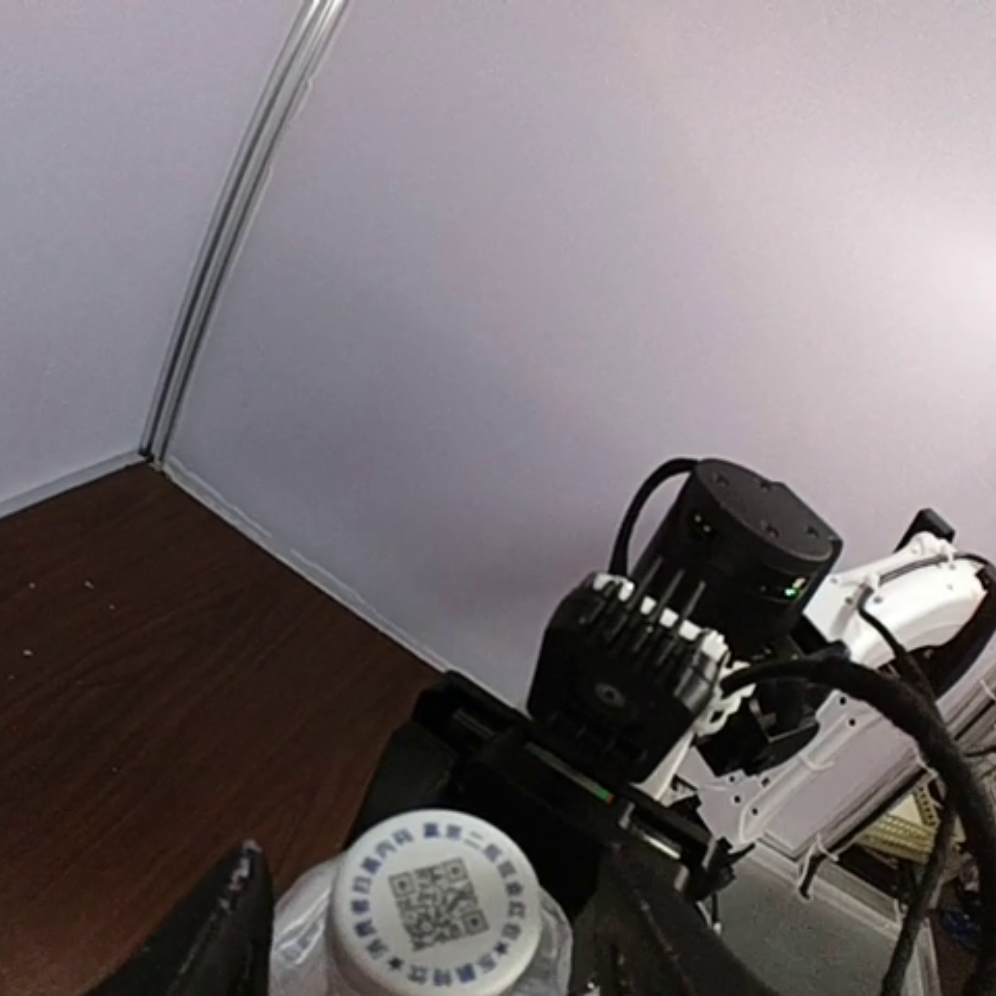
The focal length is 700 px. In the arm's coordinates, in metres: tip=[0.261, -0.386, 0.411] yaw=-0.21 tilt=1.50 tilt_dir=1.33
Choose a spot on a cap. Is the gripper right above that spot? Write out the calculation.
Cap: pixel (434, 905)
Where the gripper would land: (434, 881)
Gap right in the picture ~ -0.004 m
Gap up in the picture ~ -0.010 m
Picture right, in the arm's axes = (cos(yaw), sin(yaw)) = (cos(-0.21), sin(-0.21)) = (0.978, -0.208)
Picture up, in the arm's axes = (-sin(yaw), cos(yaw)) = (0.208, 0.978)
Move = gap right * picture right + gap up * picture up = -0.004 * (0.978, -0.208) + (-0.010) * (0.208, 0.978) = (-0.006, -0.009) m
Target = tip + move = (0.261, -0.386) + (-0.006, -0.009) = (0.255, -0.395) m
Distance to move = sqrt((-0.006)**2 + (-0.009)**2) = 0.011 m
Lined up (within 0.02 m)? 0.011 < 0.02, so yes
